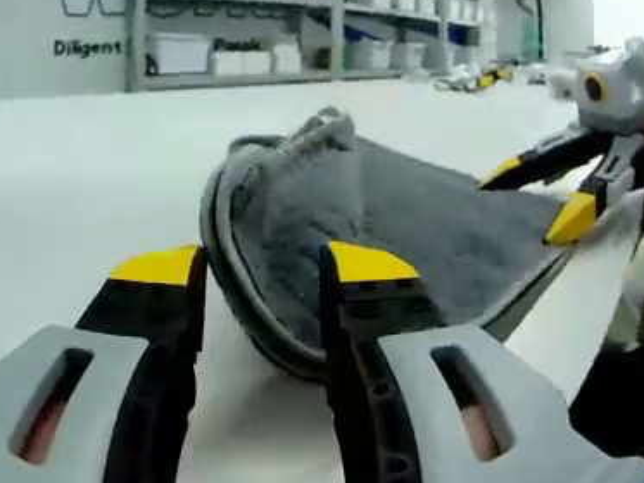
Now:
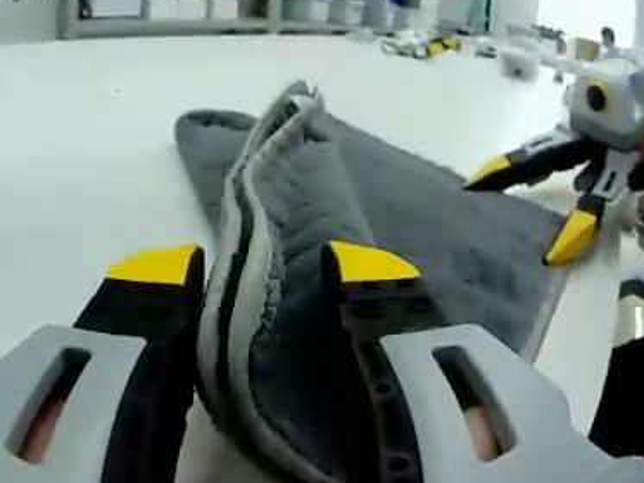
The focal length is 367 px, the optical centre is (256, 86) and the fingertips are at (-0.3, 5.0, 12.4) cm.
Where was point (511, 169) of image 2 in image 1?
[523, 168]
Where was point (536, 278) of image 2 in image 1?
[532, 255]
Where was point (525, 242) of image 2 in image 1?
[526, 226]
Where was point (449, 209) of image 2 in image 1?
[456, 204]
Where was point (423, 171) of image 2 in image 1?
[441, 178]
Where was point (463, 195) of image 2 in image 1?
[475, 194]
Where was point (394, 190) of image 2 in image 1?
[407, 193]
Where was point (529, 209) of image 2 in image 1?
[535, 200]
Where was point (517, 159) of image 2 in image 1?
[528, 158]
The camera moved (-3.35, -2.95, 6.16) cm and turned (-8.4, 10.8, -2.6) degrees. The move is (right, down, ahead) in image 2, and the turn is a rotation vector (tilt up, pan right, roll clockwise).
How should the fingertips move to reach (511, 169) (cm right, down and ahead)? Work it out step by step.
Same point in image 1: (523, 168)
Lens distortion: large, but it has little effect on this depth
With the camera's turn undone = (523, 168) rotated by (8.4, -10.8, 2.6) degrees = (422, 116)
Disparity in x = 422 - 511 = -89 px
Pixels from centre = 422 - 256 = 166 px
Depth = (focal length * move right - pixels from centre * move ahead) / disparity = (367 * (-3.35) - 166 * 6.16) / (-89) = (-1229.45 - 1022.56) / (-89) = -2252.01 / (-89) = 25.3 cm
Right of the camera ~ 22.0 cm
Down from the camera ~ 7.2 cm
Offset = (right, down, depth) - fingertips = (22.0, 7.2, 25.3) - (-0.3, 5.0, 12.4) = (22.3, 2.2, 12.9) cm
Would closing now pinch that exact spot? no
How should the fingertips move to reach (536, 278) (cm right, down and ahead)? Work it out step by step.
Same point in image 1: (532, 255)
Lens distortion: too large to triangulate
Estimated depth ~ 14.6 cm
Right of the camera ~ 16.5 cm
Down from the camera ~ 11.4 cm
Offset = (right, down, depth) - fingertips = (16.5, 11.4, 14.6) - (-0.3, 5.0, 12.4) = (16.8, 6.4, 2.2) cm
Would closing now pinch that exact spot? no
